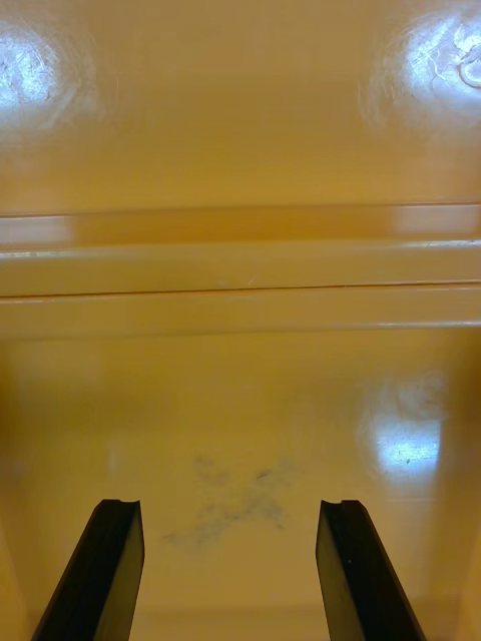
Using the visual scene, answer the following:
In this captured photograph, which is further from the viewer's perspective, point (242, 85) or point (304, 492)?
point (304, 492)

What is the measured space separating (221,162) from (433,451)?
19.6cm

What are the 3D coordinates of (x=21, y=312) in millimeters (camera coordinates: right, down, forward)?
(-67, -2, 125)

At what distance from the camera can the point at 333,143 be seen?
169mm

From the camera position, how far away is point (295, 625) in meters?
0.276

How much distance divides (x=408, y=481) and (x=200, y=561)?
0.458ft

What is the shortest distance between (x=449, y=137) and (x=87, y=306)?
16.5 centimetres

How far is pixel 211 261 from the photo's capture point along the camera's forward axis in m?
0.121

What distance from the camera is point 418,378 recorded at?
20.9 cm

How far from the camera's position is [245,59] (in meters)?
0.158

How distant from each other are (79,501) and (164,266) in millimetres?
180

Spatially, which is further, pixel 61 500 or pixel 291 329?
pixel 61 500

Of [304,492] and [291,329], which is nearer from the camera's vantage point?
[291,329]

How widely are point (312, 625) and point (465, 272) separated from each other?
0.911 feet

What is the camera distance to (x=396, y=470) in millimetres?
231

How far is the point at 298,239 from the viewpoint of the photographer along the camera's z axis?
12.1 cm

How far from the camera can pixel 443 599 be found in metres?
0.270

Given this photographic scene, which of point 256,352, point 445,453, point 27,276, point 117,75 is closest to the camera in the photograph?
point 27,276

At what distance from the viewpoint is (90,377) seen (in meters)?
0.204

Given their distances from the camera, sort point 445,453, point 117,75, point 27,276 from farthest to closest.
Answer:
point 445,453
point 117,75
point 27,276

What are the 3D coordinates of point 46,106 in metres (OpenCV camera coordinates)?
(-0.077, -0.089, 0.162)

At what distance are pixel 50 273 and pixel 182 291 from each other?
41 millimetres

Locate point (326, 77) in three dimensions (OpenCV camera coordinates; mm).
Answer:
(39, -99, 161)
